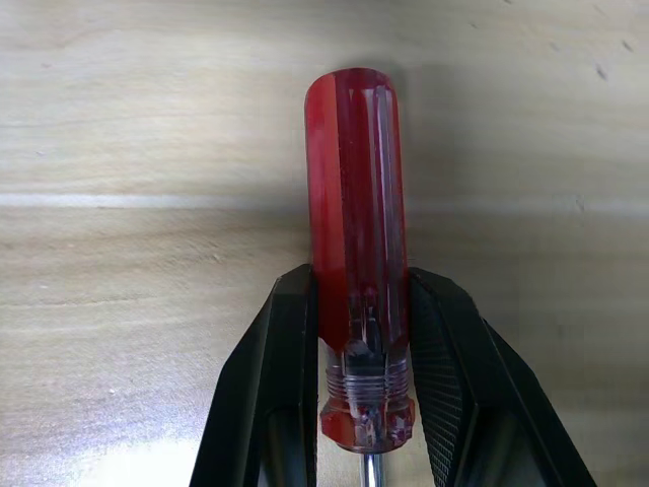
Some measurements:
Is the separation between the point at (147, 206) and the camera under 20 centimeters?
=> yes
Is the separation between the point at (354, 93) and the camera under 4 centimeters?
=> no
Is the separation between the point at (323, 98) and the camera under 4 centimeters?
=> no
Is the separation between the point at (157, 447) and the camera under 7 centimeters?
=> no
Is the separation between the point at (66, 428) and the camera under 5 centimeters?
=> no
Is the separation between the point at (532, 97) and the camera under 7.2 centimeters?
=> no
